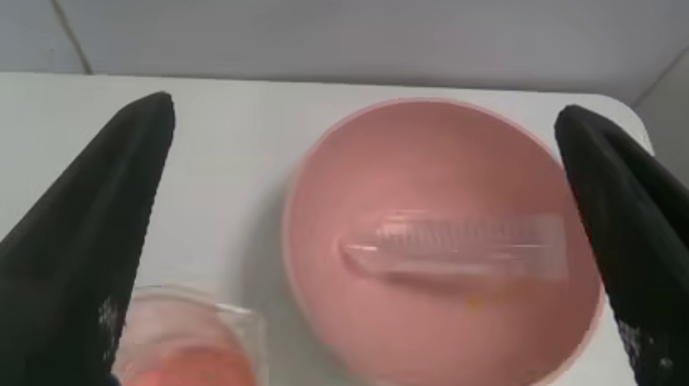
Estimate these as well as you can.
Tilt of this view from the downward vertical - 26°
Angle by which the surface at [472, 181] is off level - 55°
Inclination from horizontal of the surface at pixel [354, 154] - 66°
